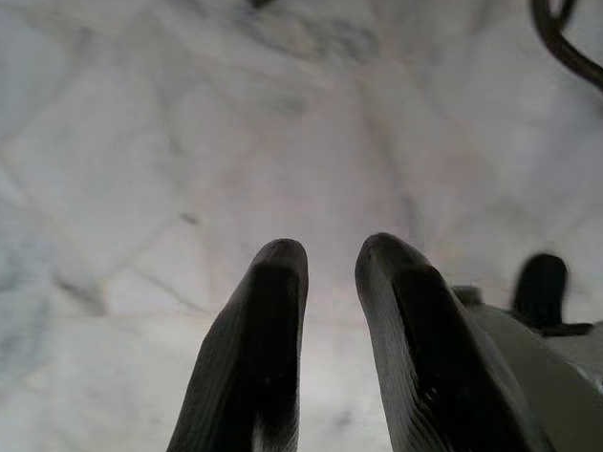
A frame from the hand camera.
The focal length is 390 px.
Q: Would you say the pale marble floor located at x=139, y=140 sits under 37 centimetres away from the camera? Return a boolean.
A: False
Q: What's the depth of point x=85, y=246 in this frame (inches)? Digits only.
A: 28.4
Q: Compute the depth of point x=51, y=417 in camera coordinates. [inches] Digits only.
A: 29.7
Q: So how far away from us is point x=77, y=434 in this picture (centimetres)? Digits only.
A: 74.9
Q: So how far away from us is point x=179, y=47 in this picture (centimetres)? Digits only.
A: 74.9
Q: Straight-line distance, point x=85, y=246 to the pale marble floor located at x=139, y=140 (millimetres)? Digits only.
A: 220
